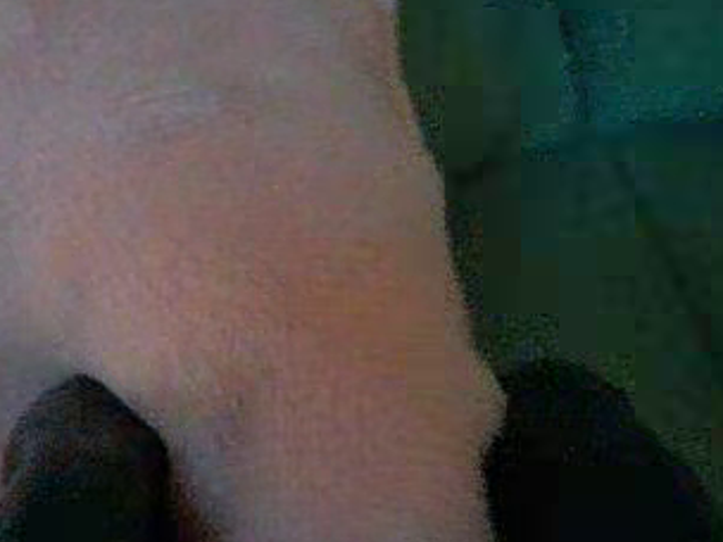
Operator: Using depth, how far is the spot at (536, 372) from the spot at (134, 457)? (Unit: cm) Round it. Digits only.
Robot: 3
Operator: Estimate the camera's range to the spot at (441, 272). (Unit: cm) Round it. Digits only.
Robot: 8
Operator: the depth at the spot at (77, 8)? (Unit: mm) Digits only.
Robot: 93
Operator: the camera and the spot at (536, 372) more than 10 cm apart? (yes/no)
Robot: no
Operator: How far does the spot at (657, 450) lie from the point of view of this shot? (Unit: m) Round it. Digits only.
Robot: 0.07
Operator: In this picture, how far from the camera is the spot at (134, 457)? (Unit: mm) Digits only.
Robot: 72
